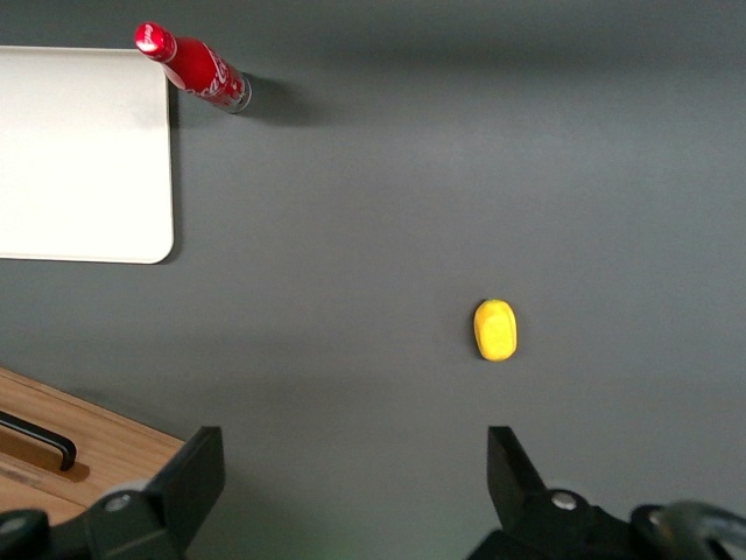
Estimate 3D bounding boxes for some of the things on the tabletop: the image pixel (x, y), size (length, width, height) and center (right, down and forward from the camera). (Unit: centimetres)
- red coca-cola bottle: [189, 63], [4.9, 4.6, 17.9], [-17.4, -21.3, 47.5] cm
- yellow oval object: [495, 333], [7.4, 5.0, 4.1], [15.4, 6.3, 57.2] cm

